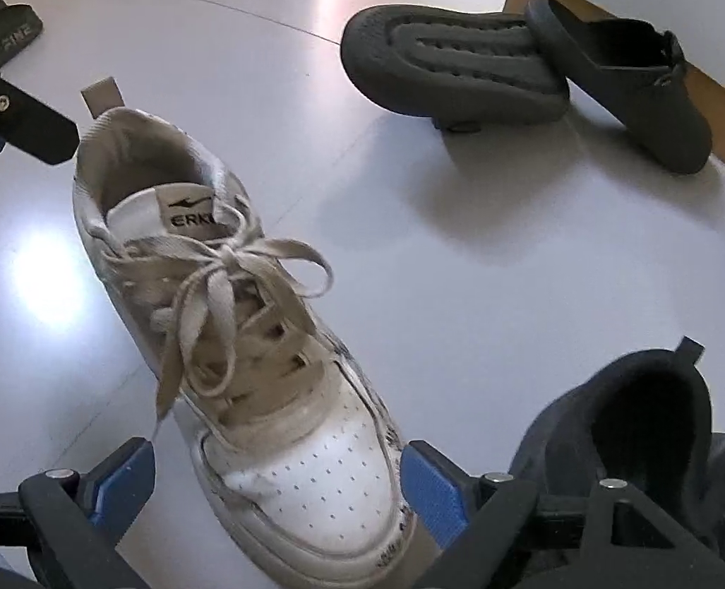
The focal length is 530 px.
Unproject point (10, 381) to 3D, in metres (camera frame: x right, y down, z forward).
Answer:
(-0.225, 0.054, 0.278)

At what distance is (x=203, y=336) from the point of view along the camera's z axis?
21.3 centimetres

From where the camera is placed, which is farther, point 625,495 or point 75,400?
point 75,400

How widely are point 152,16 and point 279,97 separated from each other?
9.22 inches

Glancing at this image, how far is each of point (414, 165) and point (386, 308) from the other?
146 mm

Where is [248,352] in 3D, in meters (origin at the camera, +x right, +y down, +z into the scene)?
(-0.050, 0.026, 0.227)

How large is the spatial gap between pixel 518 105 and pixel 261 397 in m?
0.334

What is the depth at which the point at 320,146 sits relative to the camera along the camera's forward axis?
0.430 metres

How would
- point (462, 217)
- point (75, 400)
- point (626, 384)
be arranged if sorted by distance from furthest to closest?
point (462, 217) > point (75, 400) > point (626, 384)

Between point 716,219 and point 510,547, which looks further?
point 716,219

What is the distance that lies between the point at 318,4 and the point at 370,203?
0.340 m

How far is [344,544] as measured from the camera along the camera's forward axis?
217mm

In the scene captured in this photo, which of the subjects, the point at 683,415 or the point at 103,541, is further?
the point at 683,415

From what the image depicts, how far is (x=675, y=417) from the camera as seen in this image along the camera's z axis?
0.809 ft

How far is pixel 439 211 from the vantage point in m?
0.411

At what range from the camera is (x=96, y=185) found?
240 millimetres

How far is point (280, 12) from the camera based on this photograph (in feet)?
1.817

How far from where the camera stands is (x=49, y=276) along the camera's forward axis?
324mm

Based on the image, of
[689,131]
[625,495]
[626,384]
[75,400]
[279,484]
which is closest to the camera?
[625,495]

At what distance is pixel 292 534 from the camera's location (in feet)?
0.710

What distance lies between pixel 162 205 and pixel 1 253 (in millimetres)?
204

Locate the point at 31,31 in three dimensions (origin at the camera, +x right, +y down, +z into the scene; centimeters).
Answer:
(-37.0, -32.0, 46.6)

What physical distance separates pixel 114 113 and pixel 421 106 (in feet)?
0.691
